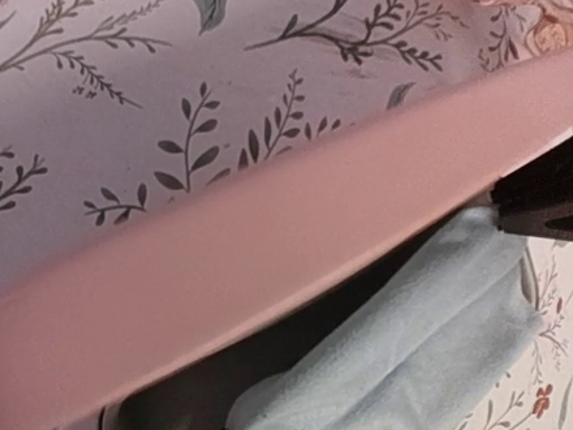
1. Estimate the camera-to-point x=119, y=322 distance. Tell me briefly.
Somewhere near 3.4 cm.
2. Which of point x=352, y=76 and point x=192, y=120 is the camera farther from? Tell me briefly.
Point x=352, y=76.
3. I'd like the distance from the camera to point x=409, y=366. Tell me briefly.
Roughly 13.5 cm.
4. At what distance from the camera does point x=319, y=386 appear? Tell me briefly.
It's roughly 11.2 cm from the lens.
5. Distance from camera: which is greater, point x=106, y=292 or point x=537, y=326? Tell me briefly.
It would be point x=537, y=326.
